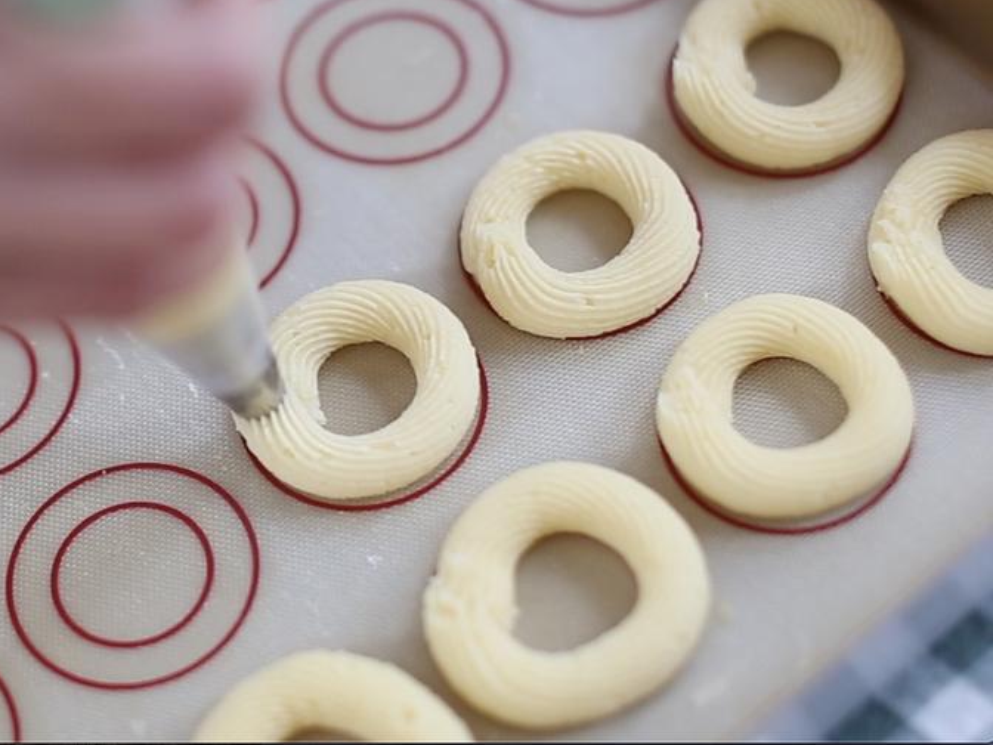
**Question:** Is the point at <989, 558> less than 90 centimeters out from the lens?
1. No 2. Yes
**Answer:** 2. Yes

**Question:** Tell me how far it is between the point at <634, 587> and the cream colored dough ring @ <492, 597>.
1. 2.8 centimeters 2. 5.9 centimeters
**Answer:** 1. 2.8 centimeters

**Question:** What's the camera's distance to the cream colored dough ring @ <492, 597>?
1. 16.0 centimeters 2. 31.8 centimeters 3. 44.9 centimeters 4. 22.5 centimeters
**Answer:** 3. 44.9 centimeters

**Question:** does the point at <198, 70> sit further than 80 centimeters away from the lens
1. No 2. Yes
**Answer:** 1. No

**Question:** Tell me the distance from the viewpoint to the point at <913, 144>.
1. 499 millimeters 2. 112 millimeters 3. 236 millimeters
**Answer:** 1. 499 millimeters

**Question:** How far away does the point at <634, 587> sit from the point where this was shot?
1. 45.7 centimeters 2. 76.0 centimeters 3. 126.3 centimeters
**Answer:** 1. 45.7 centimeters

